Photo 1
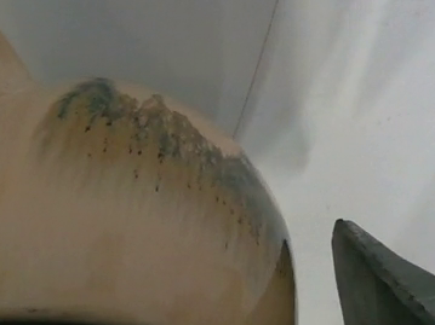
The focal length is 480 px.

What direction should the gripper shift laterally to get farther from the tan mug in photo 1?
Right
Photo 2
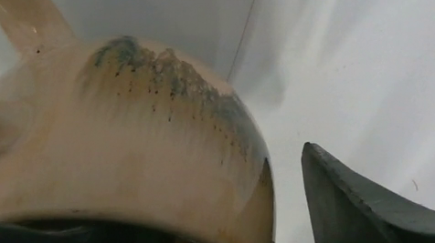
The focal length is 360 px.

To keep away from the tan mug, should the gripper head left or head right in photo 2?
Right
